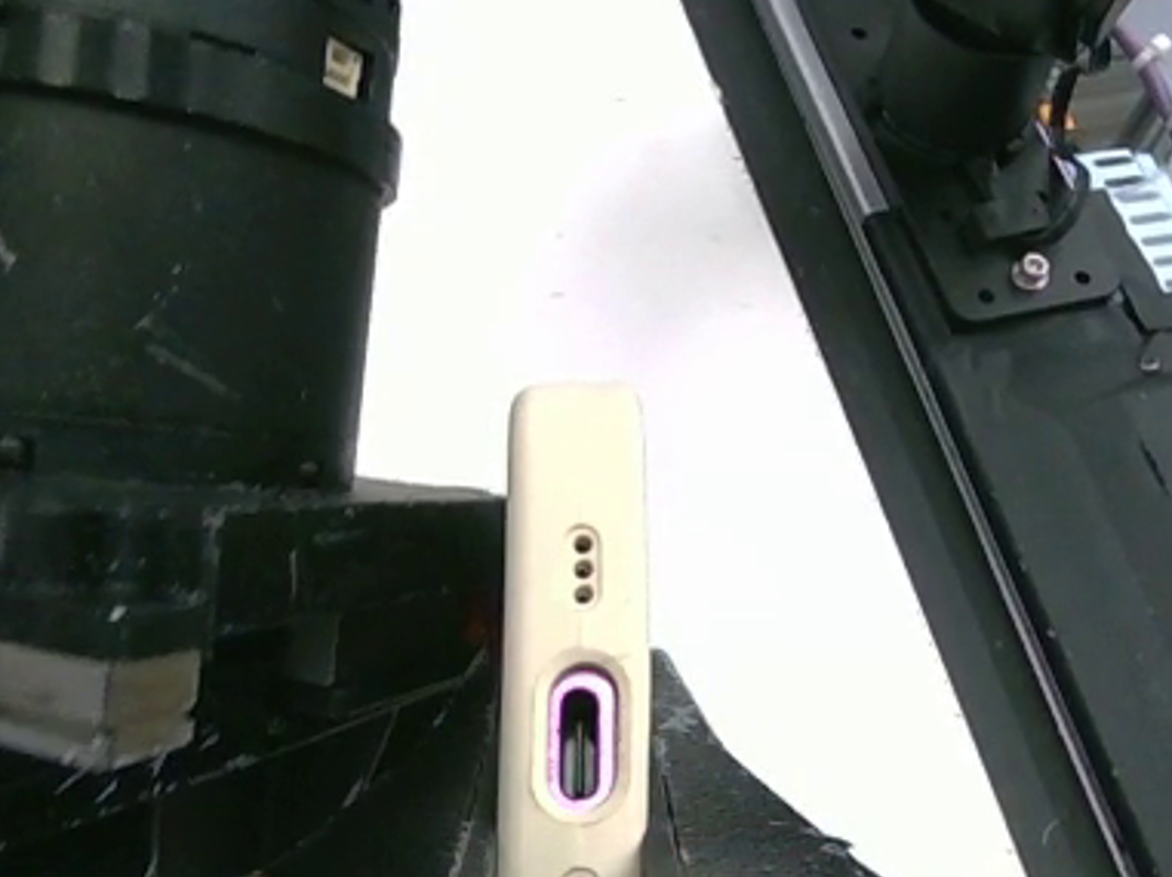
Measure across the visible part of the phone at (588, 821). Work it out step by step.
True size ≈ 1.1 cm
Edge pixels: (499, 821), (647, 821)
Apparent size = 647 - 499 = 148 px
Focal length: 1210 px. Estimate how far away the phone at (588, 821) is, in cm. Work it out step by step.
Depth = focal length * true size / apparent size = 1210 * 1.1 / 148 = 9.0 cm
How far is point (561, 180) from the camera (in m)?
0.487
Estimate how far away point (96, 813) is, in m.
0.099
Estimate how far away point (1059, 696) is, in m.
0.401
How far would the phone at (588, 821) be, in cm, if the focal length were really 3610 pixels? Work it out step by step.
Depth = focal length * true size / apparent size = 3610 * 1.1 / 148 = 26.8 cm
